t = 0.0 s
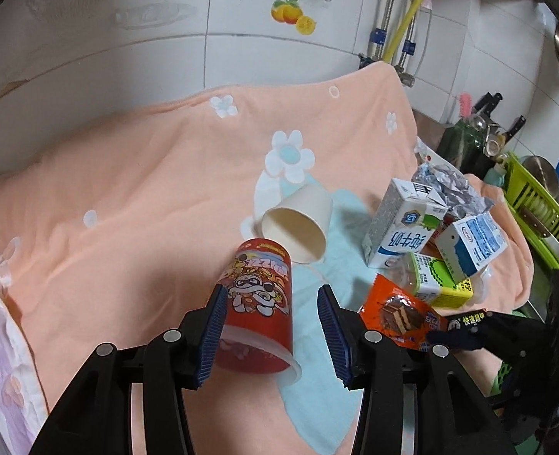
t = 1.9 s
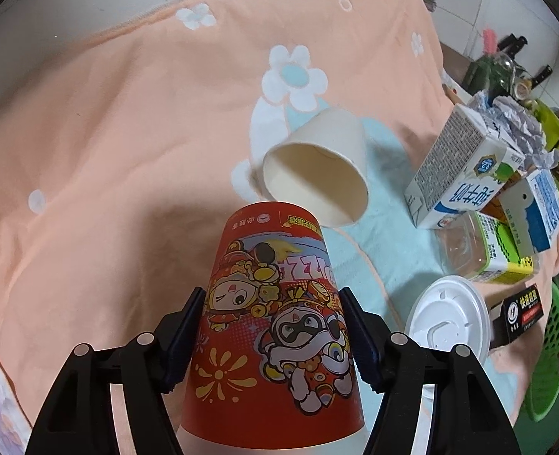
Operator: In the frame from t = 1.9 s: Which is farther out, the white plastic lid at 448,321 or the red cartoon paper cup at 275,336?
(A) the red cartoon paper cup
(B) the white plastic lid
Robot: (B)
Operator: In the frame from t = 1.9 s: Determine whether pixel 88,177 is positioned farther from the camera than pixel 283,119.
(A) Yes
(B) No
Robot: (B)
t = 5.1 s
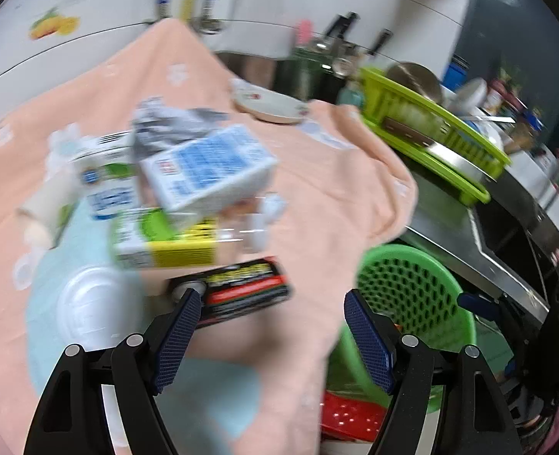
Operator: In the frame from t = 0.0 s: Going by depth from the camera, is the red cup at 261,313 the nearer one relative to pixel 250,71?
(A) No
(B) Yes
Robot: (B)
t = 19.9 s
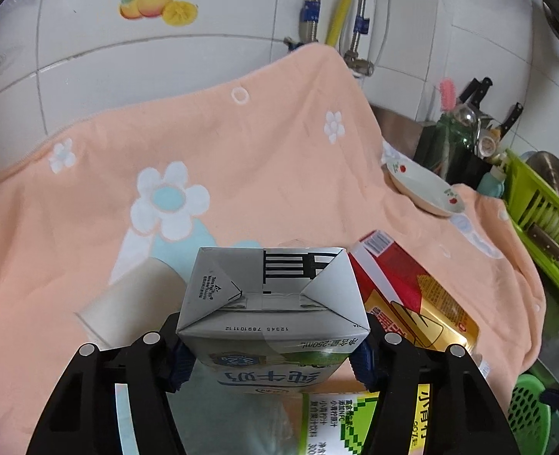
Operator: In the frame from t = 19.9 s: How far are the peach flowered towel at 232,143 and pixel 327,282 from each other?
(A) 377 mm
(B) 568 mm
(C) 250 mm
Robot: (C)
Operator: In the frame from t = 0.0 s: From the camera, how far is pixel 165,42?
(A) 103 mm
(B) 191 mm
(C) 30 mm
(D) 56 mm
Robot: (B)
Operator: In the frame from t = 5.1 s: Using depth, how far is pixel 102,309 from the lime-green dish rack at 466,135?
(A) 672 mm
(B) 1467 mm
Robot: (A)
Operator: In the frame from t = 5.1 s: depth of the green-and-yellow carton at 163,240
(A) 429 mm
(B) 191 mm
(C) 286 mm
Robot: (B)
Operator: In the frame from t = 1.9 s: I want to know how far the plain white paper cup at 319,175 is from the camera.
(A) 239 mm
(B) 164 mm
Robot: (B)
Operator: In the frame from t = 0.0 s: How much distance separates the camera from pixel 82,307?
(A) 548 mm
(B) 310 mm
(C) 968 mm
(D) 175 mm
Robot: (D)
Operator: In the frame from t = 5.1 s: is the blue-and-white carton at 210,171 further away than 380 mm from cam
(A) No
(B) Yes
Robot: (A)
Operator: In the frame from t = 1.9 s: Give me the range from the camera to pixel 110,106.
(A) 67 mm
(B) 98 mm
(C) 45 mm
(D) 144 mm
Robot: (D)
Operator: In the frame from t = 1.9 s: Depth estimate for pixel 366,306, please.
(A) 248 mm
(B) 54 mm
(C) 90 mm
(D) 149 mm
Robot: (D)
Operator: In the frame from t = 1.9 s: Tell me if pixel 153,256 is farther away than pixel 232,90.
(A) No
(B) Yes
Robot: (A)
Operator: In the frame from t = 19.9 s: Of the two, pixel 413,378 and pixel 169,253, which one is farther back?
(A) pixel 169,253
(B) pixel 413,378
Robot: (A)
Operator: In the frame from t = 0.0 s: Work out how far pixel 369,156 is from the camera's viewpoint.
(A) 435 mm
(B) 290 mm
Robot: (A)
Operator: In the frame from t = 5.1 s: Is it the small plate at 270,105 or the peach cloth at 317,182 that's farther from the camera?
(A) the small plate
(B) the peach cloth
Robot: (A)
